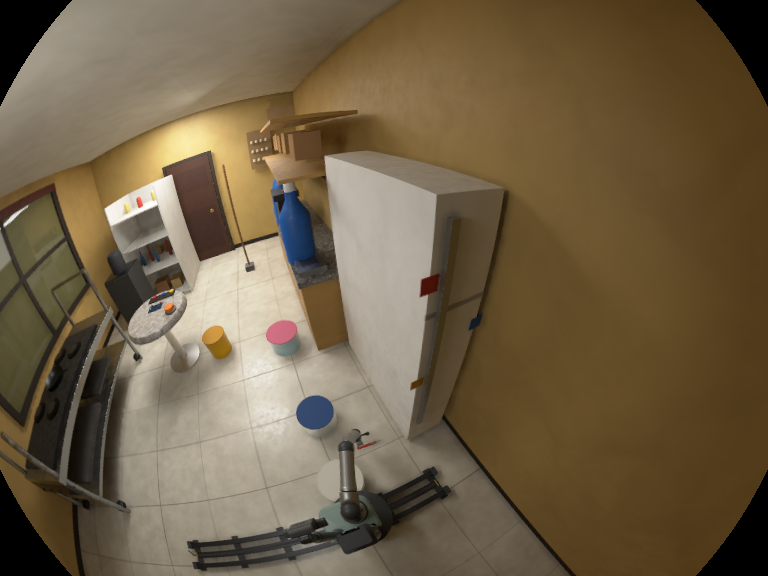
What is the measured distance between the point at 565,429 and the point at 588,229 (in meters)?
0.872

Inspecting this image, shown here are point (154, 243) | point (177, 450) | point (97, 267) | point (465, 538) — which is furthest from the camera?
point (154, 243)

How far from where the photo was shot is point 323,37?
1320 millimetres

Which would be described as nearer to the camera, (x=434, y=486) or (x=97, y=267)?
(x=434, y=486)

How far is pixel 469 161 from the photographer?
3.213 ft

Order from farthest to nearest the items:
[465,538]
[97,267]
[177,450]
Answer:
[97,267]
[177,450]
[465,538]

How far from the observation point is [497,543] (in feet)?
3.464

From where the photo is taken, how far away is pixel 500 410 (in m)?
1.256

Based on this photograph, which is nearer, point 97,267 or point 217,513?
point 217,513

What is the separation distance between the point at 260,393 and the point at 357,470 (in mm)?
1275

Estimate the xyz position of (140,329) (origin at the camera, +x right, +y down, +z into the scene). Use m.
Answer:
(-2.529, 0.431, 1.777)

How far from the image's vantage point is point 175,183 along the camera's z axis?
3392 mm

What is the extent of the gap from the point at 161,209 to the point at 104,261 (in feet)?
6.783

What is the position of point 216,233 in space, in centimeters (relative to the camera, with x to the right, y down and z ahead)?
(-339.9, -110.6, 434.7)

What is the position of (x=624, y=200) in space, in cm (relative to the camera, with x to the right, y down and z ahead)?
(67.9, -24.7, 46.4)

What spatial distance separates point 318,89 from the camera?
7.789 feet

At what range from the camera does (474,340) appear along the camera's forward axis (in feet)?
4.399

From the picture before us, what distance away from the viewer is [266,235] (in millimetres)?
5006

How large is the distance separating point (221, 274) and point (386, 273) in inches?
159.43

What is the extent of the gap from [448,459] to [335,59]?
370.8 cm

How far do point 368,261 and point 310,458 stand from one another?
1.660 metres

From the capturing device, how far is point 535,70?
0.520 meters

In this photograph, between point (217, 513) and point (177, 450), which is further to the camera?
point (177, 450)
